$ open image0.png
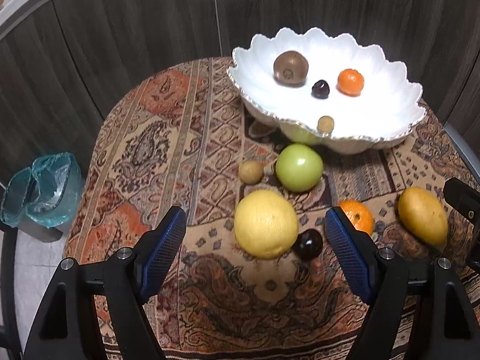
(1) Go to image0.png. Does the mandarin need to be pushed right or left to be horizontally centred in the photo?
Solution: Left.
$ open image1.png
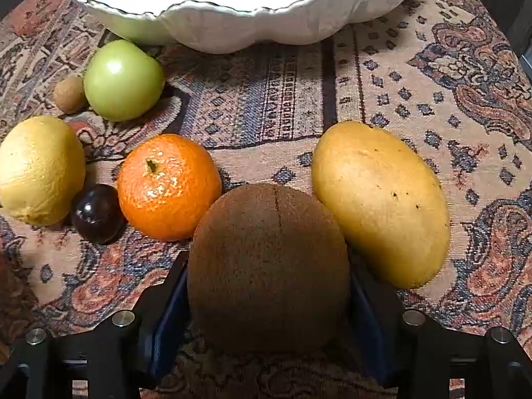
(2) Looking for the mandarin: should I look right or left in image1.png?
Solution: Left.
